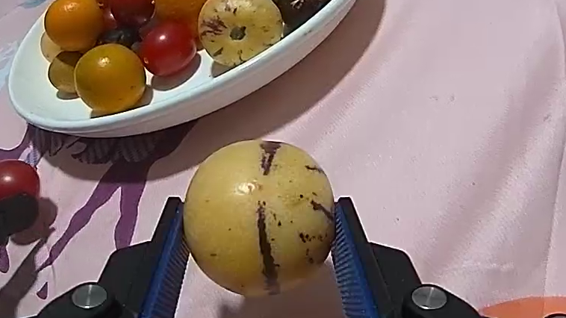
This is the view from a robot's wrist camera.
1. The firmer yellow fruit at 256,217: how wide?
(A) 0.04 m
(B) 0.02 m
(A) 0.04 m
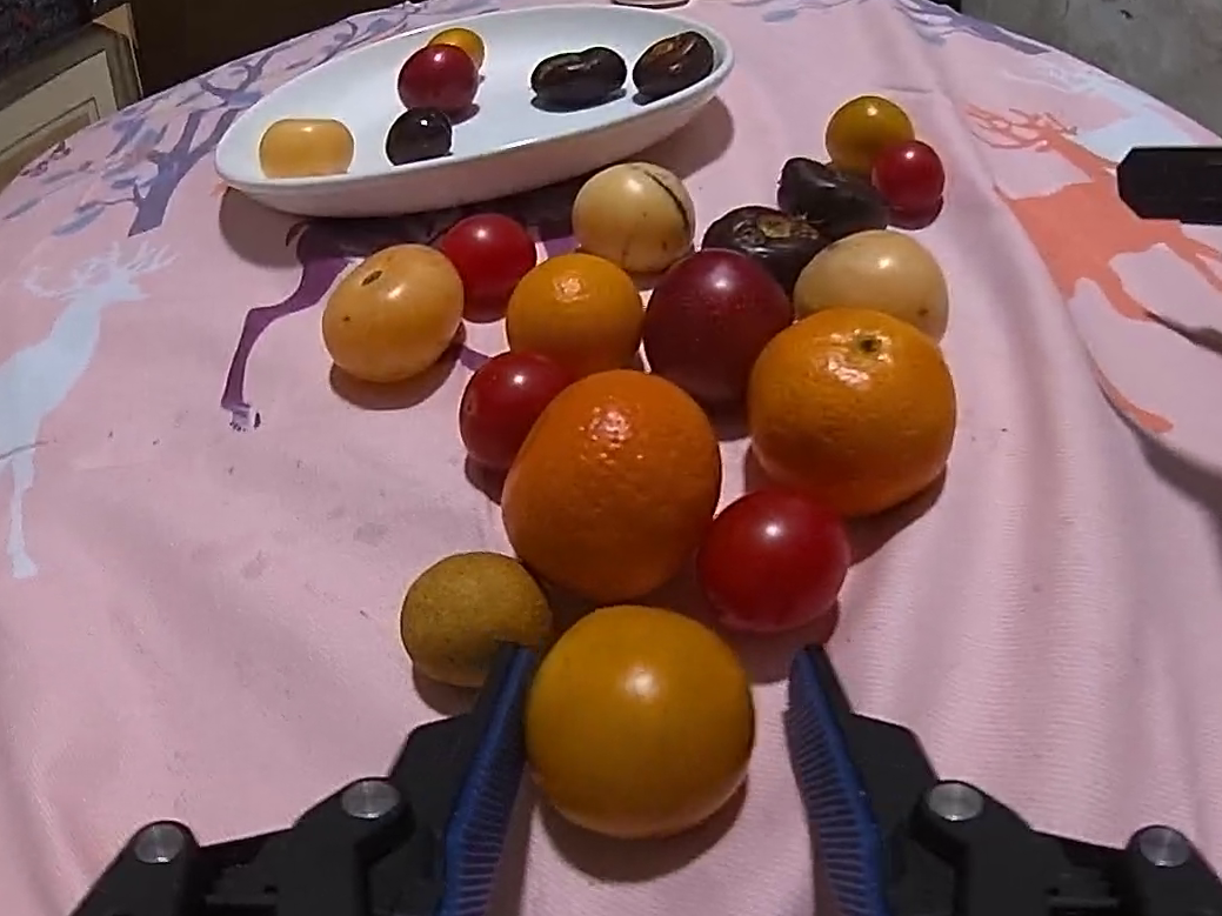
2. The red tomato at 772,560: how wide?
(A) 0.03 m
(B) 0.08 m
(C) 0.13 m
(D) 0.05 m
(A) 0.03 m
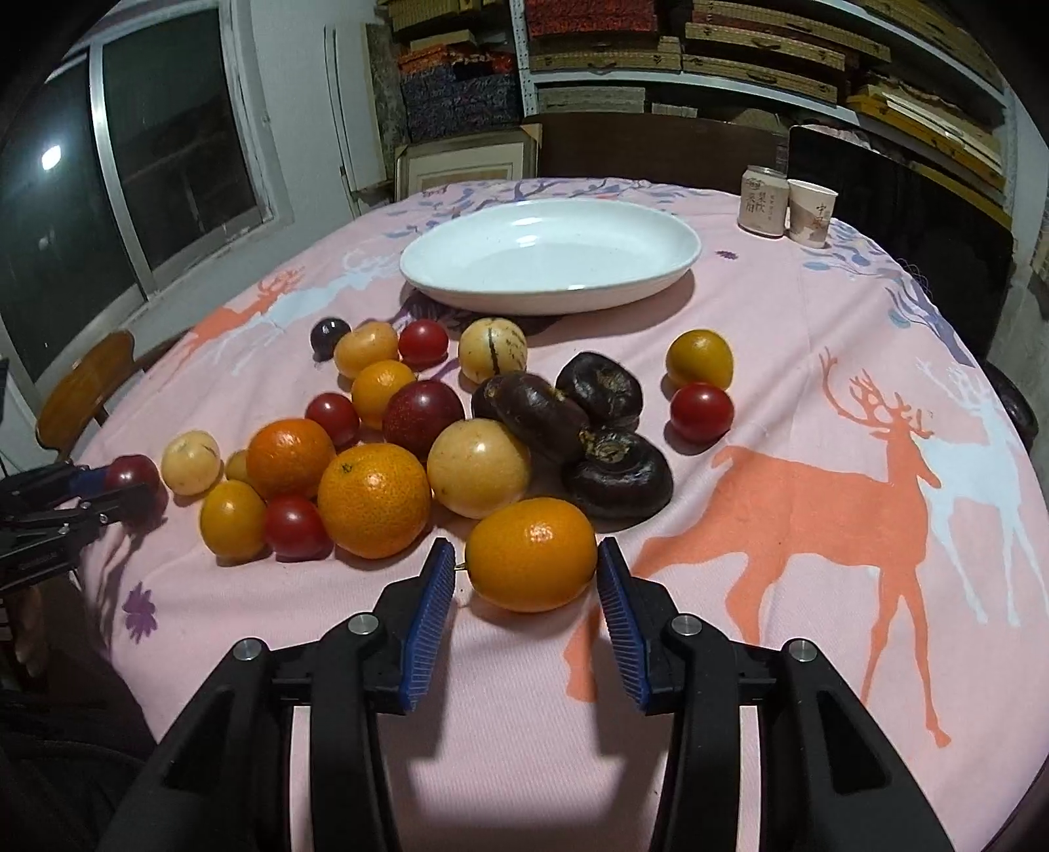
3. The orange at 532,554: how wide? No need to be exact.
0.04 m
